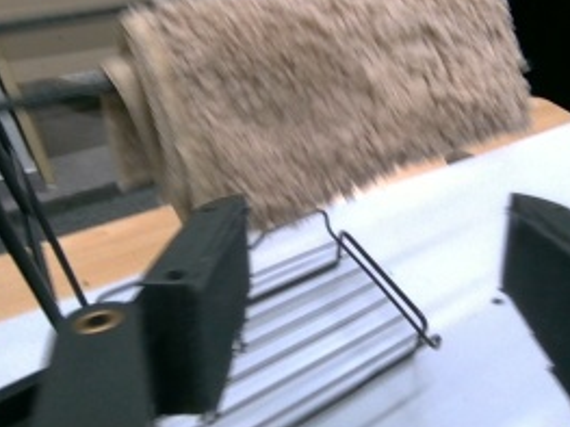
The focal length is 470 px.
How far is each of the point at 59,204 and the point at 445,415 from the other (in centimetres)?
131.7

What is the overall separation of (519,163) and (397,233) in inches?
8.33

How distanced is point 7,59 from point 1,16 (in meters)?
0.105

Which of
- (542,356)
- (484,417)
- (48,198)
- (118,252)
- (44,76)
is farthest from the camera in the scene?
(48,198)

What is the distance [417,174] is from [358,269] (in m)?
0.175

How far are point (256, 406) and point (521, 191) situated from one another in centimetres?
37.1

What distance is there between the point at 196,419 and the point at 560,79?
1608 millimetres

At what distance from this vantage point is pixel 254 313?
0.390 m

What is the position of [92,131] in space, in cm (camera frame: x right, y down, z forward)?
(-65.6, -28.4, 166.9)

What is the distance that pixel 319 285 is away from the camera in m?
0.410

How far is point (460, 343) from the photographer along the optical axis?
367mm

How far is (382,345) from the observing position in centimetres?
36.7

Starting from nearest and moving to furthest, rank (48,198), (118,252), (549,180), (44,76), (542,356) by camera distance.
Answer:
(542,356), (118,252), (549,180), (44,76), (48,198)

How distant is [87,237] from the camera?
0.477 metres

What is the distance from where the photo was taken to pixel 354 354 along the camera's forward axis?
0.362 meters

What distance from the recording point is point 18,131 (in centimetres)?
130.8

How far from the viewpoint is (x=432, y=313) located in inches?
15.33

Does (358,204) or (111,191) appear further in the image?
(111,191)

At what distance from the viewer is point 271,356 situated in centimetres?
36.1

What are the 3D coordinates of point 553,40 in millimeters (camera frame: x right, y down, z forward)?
(878, -567, 1443)

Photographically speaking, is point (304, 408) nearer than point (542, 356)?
Yes

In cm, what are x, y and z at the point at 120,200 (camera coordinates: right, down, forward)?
(-47.3, -3.9, 141.1)

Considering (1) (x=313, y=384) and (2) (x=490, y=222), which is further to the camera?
(2) (x=490, y=222)
